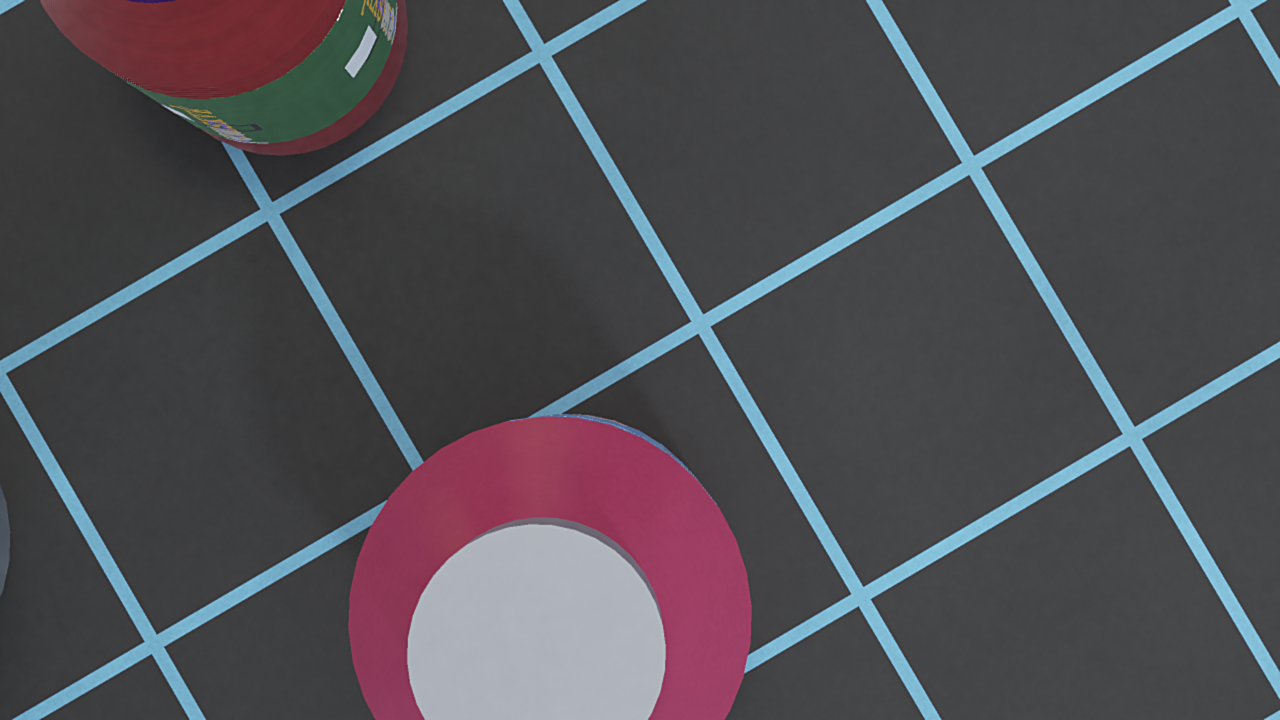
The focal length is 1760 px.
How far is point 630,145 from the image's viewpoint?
317 millimetres

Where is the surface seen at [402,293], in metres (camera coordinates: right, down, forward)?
(-0.043, -0.012, 0.317)

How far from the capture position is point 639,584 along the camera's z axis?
0.671 ft

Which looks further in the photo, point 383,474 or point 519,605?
point 383,474

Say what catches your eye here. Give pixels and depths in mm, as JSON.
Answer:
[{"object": "bottle", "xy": [550, 583], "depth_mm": 204}]

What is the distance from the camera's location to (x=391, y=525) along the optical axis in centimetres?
23.4

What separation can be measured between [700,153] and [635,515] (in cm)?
10.9

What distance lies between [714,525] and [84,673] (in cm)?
13.9

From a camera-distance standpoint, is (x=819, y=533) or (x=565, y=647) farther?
(x=819, y=533)

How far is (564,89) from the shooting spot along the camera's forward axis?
0.318 meters

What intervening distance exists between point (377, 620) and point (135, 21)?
0.087 m

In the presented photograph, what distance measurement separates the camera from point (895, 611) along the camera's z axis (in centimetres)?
31.6

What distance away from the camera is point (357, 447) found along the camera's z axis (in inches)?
12.44

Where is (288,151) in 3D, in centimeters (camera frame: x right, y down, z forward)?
(-6.3, -3.7, 31.3)

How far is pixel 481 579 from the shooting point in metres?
0.204

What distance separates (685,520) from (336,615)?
0.347 ft

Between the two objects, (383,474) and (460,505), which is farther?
(383,474)

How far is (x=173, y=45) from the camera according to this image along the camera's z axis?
0.791 ft
